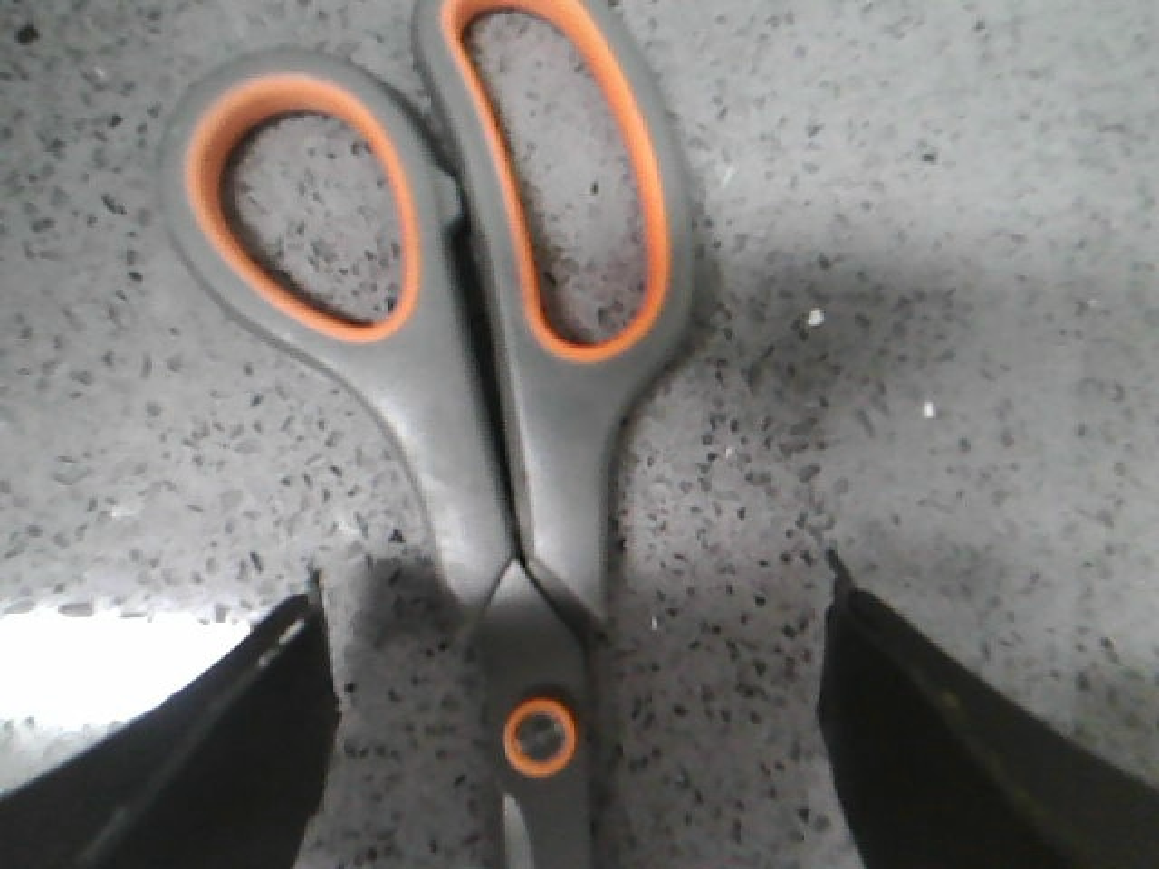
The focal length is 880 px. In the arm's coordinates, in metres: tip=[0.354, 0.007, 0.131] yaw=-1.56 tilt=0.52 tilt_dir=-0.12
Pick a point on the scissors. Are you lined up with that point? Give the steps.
Scissors: pixel (526, 569)
Spot straight below the gripper: (582, 643)
Offset right in the picture ≈ -0.008 m
Offset up in the picture ≈ 0.011 m
Picture right, in the arm's axes = (cos(yaw), sin(yaw)) = (cos(-1.56), sin(-1.56)) = (0.011, -1.000)
Picture up, in the arm's axes = (-sin(yaw), cos(yaw)) = (1.000, 0.011)
Move = offset right · picture right + offset up · picture up = -0.008 · (0.011, -1.000) + 0.011 · (1.000, 0.011) = (0.011, 0.008) m
Target = tip + move = (0.354, 0.007) + (0.011, 0.008) = (0.365, 0.015) m
Length of the move = √(0.011² + 0.008²) = 0.014 m
Lined up (within 0.02 m)? 0.014 < 0.02, so yes
